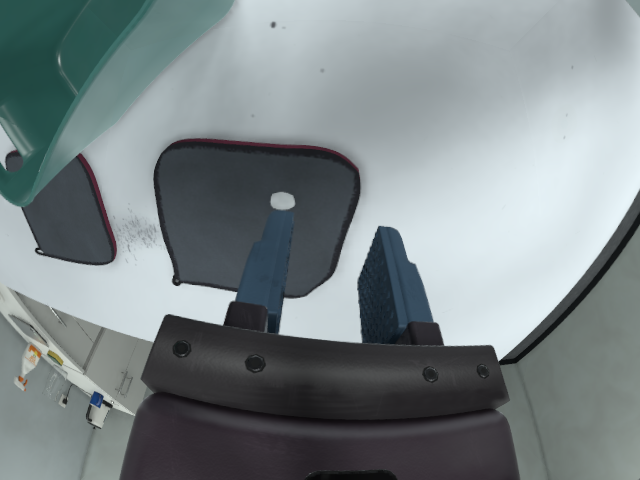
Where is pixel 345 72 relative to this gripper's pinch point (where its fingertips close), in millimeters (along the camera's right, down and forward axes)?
(14, -125, 44)

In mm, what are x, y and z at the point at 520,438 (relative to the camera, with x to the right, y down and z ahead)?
(2015, 1995, 1793)

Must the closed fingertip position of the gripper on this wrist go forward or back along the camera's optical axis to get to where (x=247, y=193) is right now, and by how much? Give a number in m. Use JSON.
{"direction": "forward", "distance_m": 0.107}

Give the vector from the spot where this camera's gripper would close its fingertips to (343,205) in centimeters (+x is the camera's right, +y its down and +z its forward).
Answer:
(1.6, -3.5, 11.1)

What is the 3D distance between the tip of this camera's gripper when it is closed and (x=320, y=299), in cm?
21.3

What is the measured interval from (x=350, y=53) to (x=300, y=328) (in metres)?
0.33

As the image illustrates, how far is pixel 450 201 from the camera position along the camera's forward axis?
9.51 inches

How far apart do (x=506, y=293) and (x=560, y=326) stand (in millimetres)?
2863

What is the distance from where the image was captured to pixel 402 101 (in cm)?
18.7

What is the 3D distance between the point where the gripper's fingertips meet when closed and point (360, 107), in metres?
0.12

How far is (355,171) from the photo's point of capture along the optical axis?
0.721 ft

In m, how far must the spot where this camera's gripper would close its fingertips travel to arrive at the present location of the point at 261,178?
0.12

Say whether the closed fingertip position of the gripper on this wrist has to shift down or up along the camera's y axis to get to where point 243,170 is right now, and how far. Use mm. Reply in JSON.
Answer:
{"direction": "up", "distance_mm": 63}

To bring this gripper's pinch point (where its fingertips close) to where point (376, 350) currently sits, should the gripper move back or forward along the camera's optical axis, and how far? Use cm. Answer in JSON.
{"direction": "back", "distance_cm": 6.6}

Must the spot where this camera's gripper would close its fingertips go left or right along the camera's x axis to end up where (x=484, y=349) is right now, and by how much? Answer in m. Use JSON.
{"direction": "right", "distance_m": 0.045}

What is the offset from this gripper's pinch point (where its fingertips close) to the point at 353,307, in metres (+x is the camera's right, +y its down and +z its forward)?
(0.038, 0.080, 0.212)

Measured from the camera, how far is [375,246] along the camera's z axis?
118 mm

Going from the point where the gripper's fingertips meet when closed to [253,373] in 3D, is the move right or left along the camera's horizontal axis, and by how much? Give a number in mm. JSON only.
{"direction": "left", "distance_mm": 19}

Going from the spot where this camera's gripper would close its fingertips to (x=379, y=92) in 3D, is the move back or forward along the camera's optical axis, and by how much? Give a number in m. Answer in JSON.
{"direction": "forward", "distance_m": 0.053}

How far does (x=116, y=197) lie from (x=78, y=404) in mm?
2271
